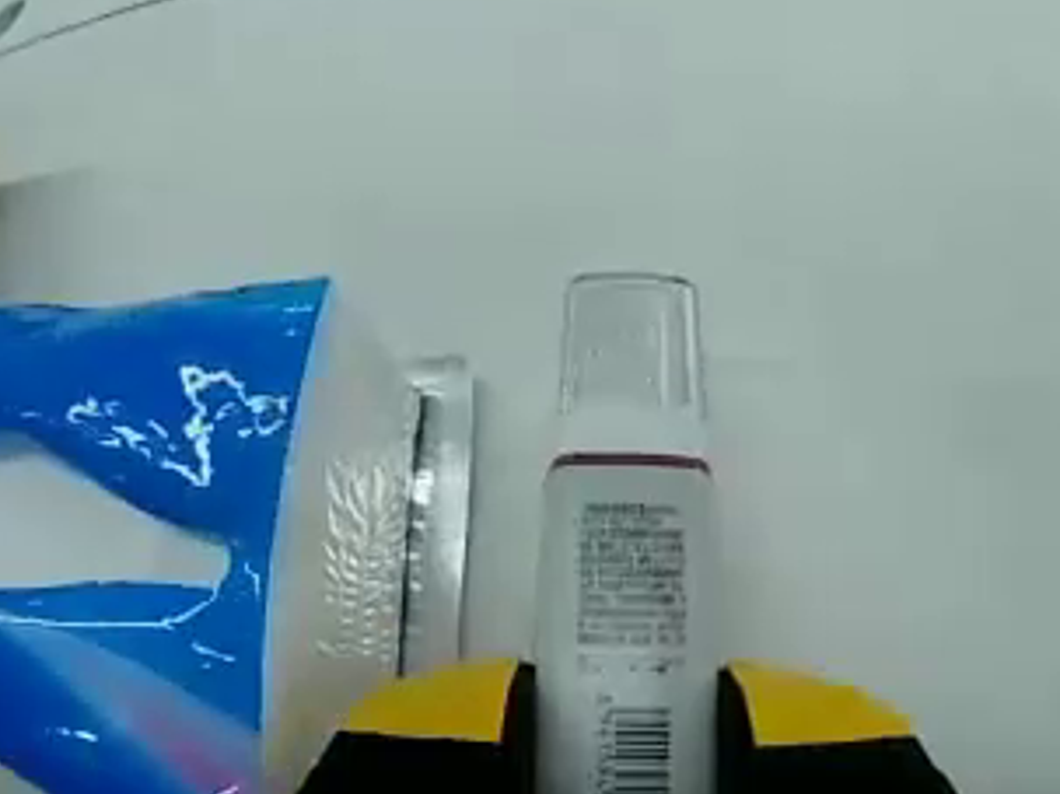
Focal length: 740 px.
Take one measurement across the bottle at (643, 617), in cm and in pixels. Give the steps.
Real size ≈ 2.7 cm
Endpoints: (540, 617), (715, 617)
Size in the image = 715 − 540 = 175 px
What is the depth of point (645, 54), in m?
0.205
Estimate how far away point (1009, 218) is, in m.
0.171
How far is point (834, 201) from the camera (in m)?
0.176
